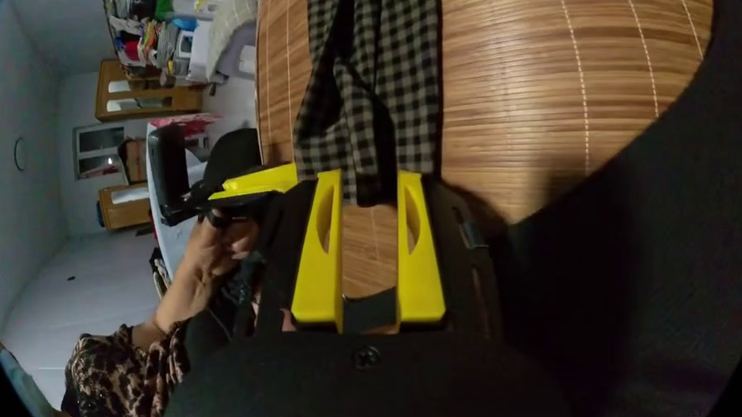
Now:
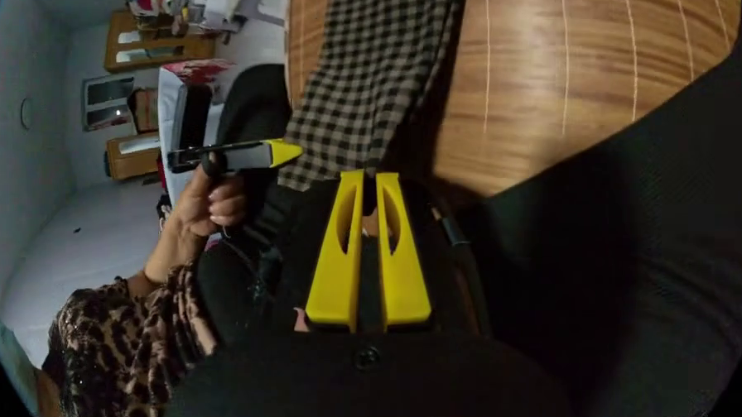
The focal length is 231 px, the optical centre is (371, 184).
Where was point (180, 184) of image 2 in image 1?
[171, 238]
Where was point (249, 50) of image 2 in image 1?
[236, 101]
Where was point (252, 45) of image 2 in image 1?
[239, 94]
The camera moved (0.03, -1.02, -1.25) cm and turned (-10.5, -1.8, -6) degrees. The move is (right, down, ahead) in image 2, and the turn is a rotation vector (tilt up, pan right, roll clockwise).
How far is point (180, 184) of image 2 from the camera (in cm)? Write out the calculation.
In image 1: (171, 238)
Lens distortion: too large to triangulate
Depth by eye ~ 94.2 cm
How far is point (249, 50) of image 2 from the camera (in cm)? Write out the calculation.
In image 1: (236, 101)
Lens distortion: too large to triangulate
Depth by eye ~ 212.8 cm
